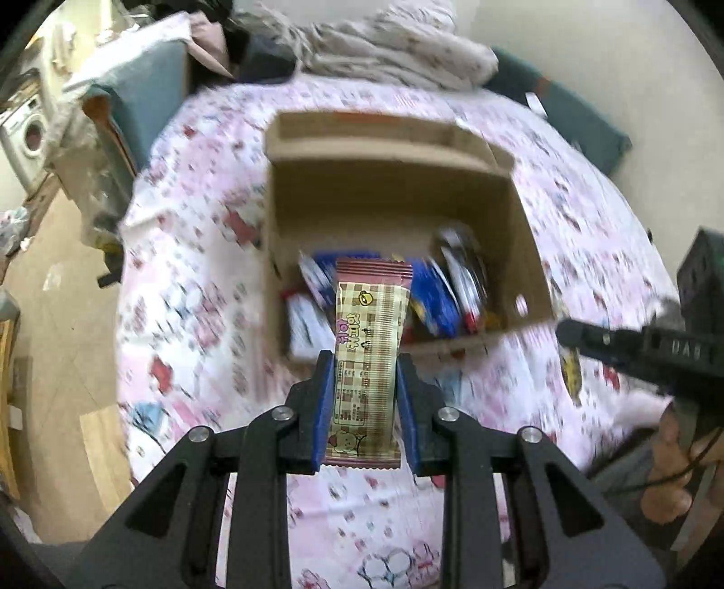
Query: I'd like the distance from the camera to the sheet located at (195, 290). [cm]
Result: 29.3 centimeters.
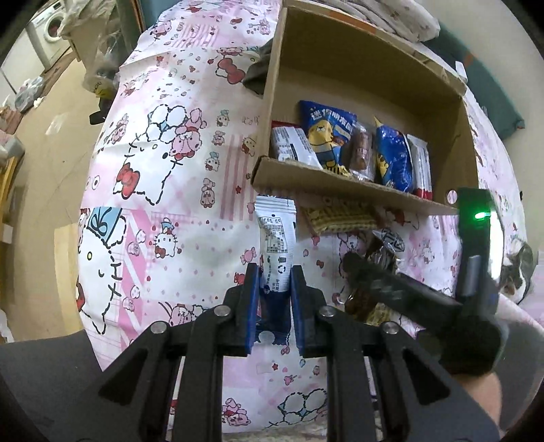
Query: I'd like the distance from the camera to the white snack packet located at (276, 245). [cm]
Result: 11.2 centimeters.
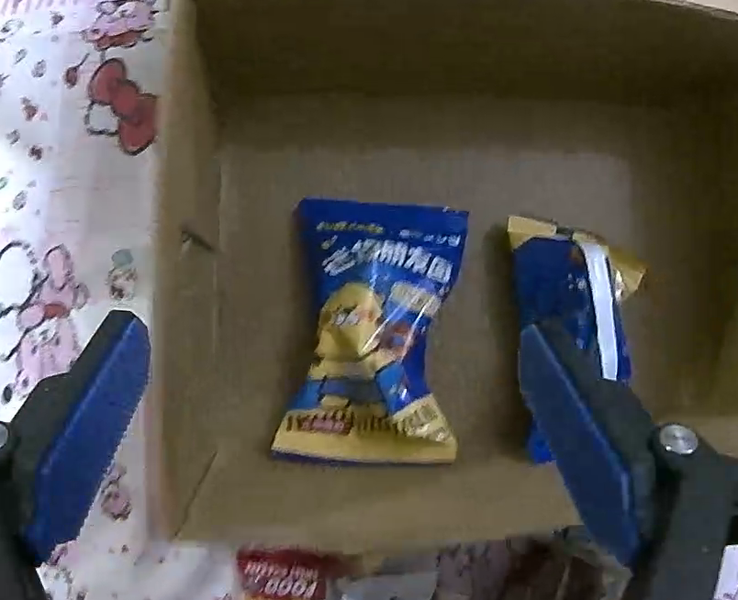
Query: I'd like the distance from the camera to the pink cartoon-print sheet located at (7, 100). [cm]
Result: 26.7 centimeters.
